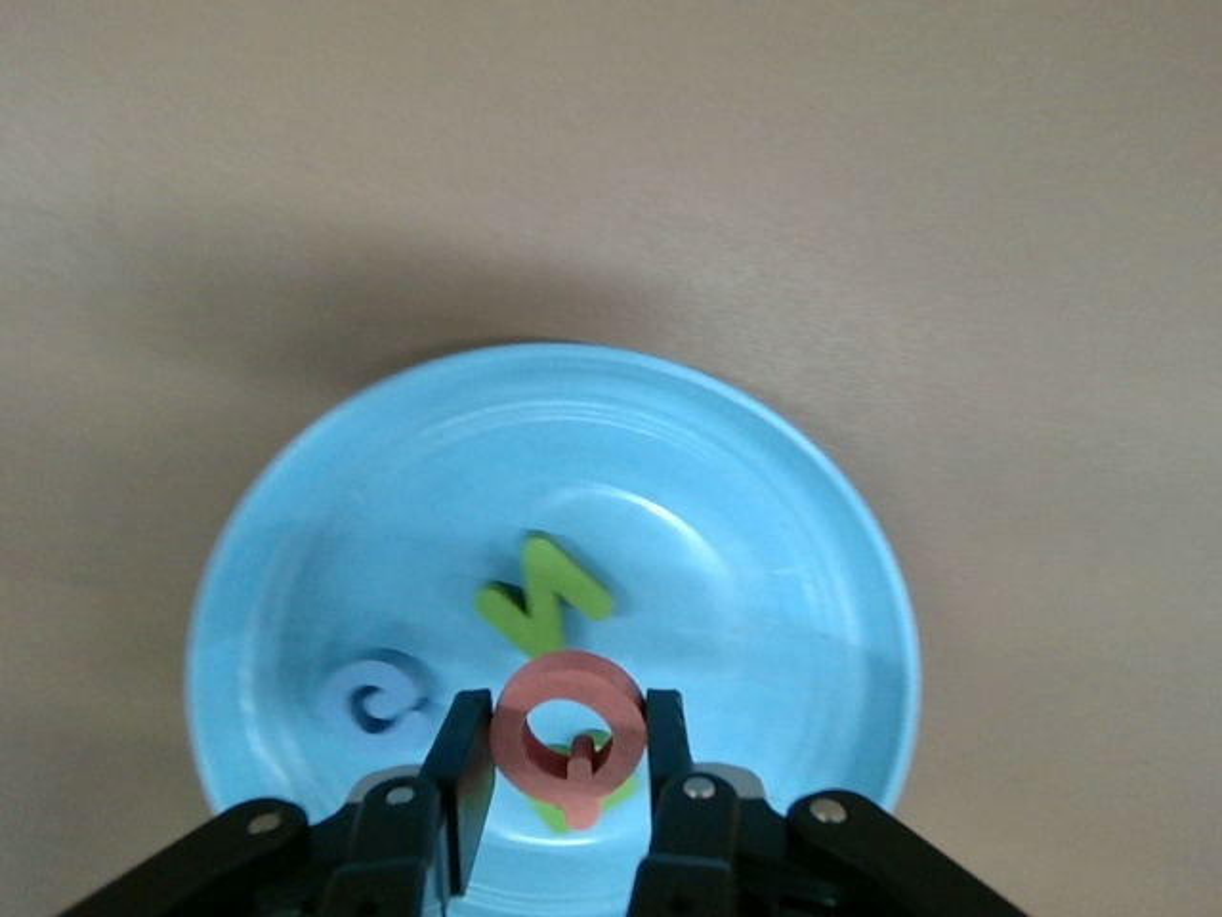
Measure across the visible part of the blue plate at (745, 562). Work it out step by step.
Physical size ≈ 18.4 cm
Opposite edges: (203, 585), (898, 573)
Apparent size = √((898 − 203)² + (585 − 573)²) = 695 px
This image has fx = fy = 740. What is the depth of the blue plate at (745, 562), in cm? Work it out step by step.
Depth = focal length × physical size / apparent size = 740 × 18.4 / 695 = 19.6 cm
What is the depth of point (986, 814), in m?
0.235
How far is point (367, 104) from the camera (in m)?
0.195
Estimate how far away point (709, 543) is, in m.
0.212
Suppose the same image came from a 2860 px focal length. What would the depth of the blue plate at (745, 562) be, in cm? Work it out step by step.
Depth = focal length × physical size / apparent size = 2860 × 18.4 / 695 = 75.7 cm
